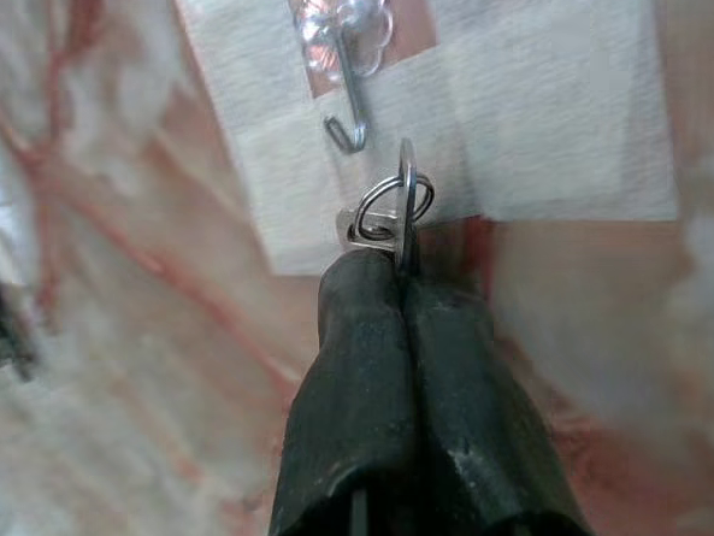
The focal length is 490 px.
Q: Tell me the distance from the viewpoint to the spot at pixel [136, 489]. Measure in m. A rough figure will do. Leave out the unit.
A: 0.31
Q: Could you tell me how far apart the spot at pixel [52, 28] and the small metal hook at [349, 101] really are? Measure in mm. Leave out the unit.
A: 116
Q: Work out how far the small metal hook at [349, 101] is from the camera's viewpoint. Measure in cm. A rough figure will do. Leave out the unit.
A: 11
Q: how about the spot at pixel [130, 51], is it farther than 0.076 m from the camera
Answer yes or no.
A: yes
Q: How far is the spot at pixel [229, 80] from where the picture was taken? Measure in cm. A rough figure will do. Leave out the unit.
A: 12
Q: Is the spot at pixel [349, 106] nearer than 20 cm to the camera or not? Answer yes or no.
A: yes
